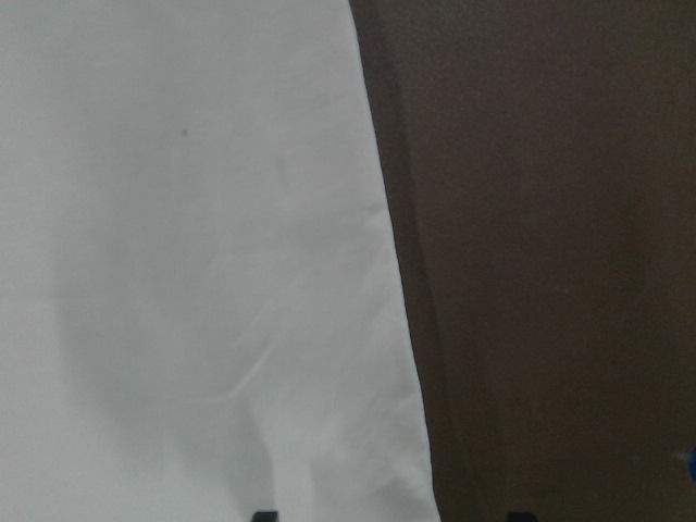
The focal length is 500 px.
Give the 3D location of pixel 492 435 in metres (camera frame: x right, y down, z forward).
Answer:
(0.043, 0.054, 0.153)

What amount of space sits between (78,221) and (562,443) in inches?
6.64

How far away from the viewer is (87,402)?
16.4cm

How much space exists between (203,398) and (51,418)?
52 mm

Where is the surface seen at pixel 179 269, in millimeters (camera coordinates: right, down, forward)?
(-55, 3, 163)

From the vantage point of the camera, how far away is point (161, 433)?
0.529 ft

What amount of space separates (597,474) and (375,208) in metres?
0.10

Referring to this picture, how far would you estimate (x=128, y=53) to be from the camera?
0.548 ft

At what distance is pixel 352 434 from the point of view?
0.15 m

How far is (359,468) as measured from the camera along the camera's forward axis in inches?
6.12

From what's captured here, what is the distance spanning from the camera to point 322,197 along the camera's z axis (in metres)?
0.16

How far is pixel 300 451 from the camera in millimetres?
157

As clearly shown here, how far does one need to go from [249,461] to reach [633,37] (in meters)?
0.18

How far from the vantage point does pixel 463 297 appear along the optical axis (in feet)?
0.51

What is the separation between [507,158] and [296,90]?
0.229 ft

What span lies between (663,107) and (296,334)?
13.2 centimetres

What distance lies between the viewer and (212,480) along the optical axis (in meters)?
0.16

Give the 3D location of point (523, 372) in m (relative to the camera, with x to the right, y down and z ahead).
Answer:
(0.053, 0.034, 0.153)
